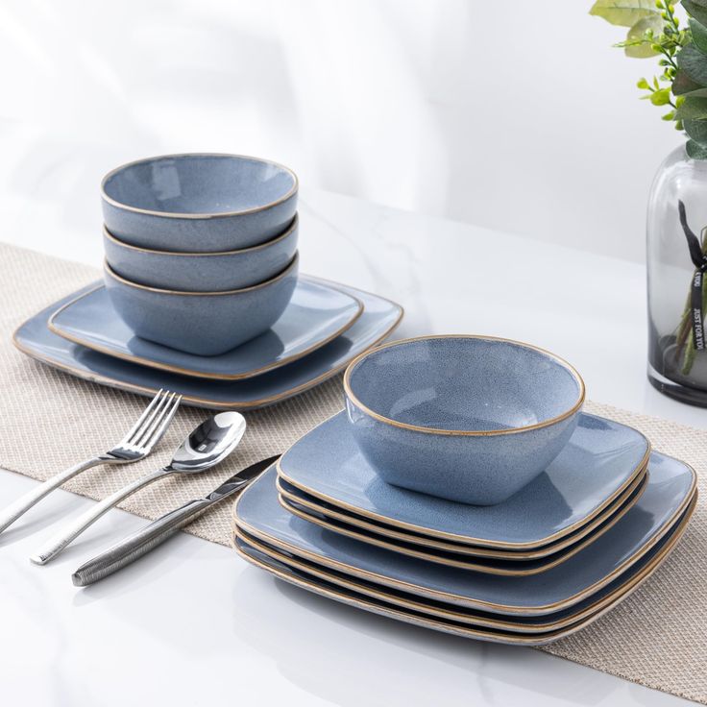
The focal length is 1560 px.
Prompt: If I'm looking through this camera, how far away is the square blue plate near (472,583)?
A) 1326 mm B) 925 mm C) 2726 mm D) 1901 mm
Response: B)

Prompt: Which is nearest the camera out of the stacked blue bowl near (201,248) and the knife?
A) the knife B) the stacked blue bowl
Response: A)

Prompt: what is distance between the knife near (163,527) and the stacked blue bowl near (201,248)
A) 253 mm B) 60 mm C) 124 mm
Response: A)

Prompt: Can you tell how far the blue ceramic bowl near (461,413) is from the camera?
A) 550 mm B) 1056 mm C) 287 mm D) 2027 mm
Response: B)

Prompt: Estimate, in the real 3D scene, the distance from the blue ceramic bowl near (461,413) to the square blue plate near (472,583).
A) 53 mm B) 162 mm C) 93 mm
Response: B)

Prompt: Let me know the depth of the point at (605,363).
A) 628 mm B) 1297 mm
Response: B)

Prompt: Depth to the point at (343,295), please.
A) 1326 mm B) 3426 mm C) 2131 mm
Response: A)

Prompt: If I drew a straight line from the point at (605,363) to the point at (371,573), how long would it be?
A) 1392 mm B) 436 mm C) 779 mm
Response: B)

